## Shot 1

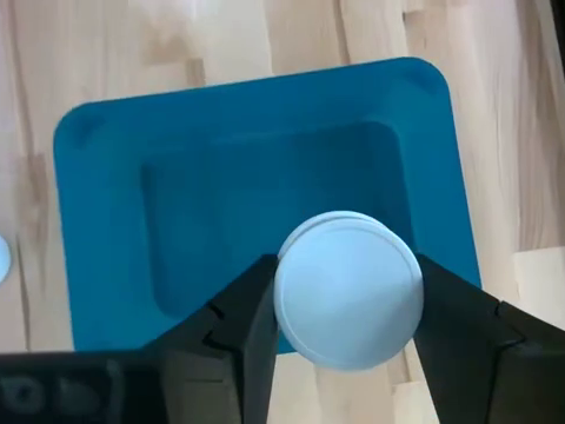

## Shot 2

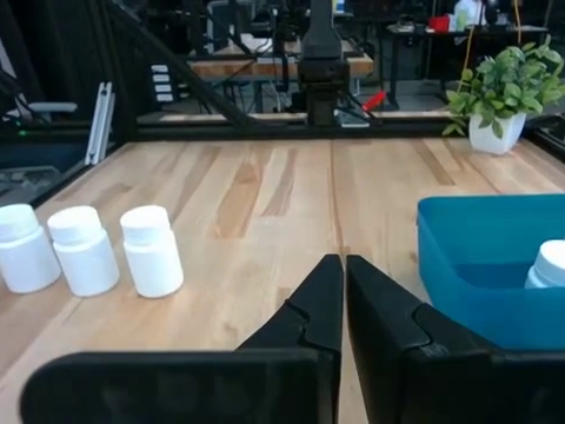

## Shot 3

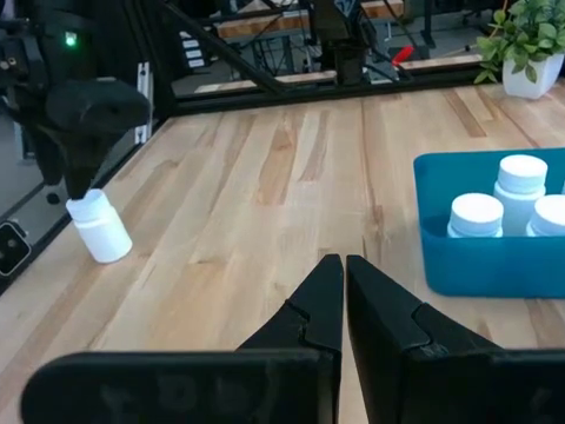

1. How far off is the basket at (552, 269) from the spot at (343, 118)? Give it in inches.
17.2 inches
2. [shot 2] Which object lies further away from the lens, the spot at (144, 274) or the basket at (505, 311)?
the spot at (144, 274)
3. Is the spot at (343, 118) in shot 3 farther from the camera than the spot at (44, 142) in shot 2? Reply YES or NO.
NO
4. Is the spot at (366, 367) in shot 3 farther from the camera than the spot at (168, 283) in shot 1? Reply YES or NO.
NO
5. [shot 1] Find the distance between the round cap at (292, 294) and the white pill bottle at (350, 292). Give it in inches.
0.5 inches
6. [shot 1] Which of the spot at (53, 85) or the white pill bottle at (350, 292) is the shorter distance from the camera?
the white pill bottle at (350, 292)
